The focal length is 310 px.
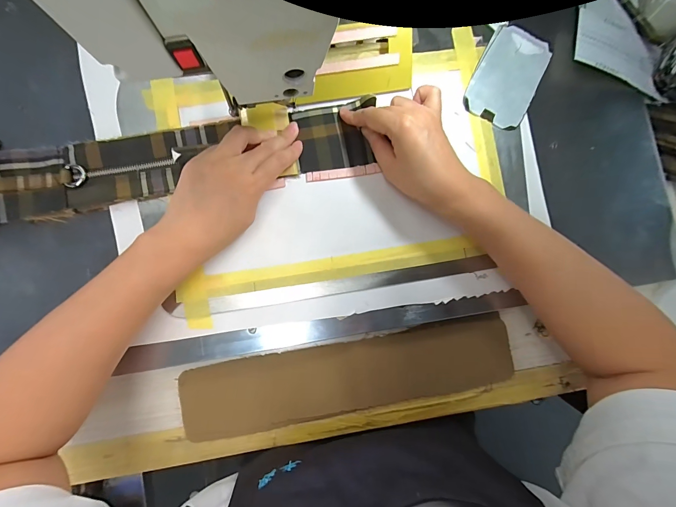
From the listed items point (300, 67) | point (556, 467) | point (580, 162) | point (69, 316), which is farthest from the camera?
point (580, 162)

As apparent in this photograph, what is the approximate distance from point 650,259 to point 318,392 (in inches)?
15.56

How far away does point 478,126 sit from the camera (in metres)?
0.349

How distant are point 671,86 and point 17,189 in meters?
0.718

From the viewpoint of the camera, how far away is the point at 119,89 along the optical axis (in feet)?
1.102

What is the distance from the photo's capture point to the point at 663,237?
35.7cm

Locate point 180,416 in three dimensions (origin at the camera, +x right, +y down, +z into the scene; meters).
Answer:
(-0.173, 0.180, 0.340)

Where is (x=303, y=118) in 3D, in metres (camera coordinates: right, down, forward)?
(-0.038, -0.148, 0.340)

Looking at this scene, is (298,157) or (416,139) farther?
(298,157)

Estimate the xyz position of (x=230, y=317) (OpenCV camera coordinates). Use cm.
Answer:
(-11.2, 6.7, 32.3)

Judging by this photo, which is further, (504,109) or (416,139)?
(504,109)

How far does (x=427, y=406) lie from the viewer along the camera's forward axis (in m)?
0.348

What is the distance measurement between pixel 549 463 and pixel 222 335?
1.173 feet

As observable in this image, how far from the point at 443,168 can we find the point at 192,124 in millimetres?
267

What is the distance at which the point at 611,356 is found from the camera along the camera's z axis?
26.3 cm

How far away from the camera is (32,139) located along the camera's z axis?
12.86 inches

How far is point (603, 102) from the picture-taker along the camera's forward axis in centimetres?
36.4

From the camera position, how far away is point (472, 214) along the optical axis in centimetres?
28.6

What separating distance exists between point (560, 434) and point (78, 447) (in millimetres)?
501

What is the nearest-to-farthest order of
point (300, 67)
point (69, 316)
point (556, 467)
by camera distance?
1. point (300, 67)
2. point (69, 316)
3. point (556, 467)

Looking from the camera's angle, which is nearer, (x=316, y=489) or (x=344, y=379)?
(x=316, y=489)

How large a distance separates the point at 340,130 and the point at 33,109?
1.081 feet

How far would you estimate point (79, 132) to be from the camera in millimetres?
330
